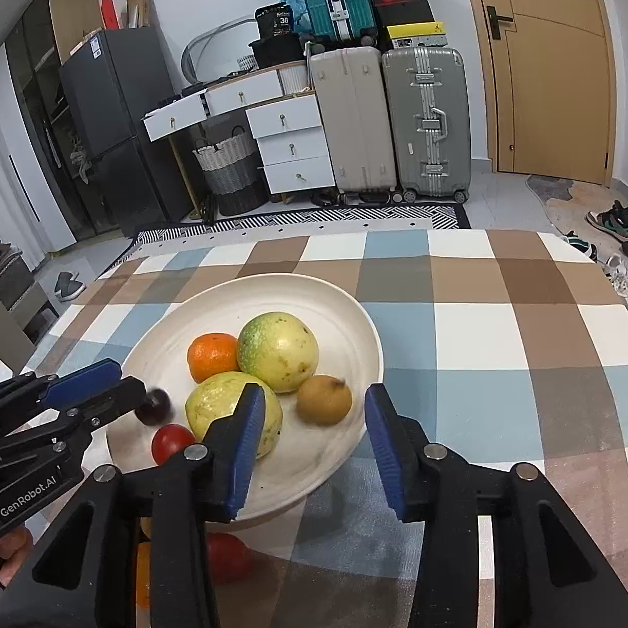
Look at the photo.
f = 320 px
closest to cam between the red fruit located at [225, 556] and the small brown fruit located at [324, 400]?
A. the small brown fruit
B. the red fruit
B. the red fruit

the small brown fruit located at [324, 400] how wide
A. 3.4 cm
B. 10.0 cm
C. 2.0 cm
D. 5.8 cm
A. 3.4 cm

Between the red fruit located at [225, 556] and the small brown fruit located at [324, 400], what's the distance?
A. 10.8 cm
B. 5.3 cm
A. 10.8 cm

